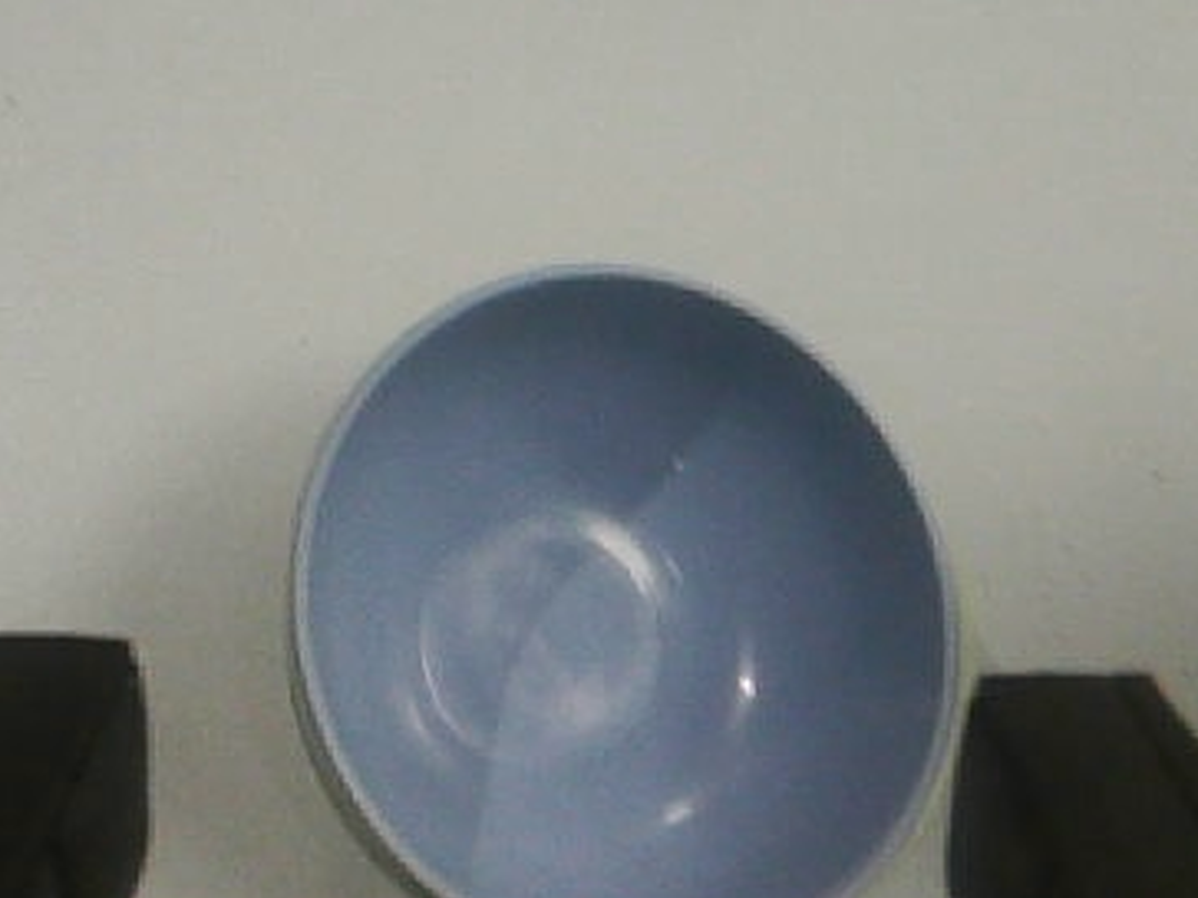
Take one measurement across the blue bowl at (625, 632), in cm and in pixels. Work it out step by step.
Physical size: about 13.0 cm
Opposite edges: (295, 622), (952, 622)
Size in pixels = 952 - 295 = 657 px
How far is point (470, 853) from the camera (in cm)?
32.8
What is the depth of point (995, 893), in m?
0.101
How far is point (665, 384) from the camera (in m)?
0.347
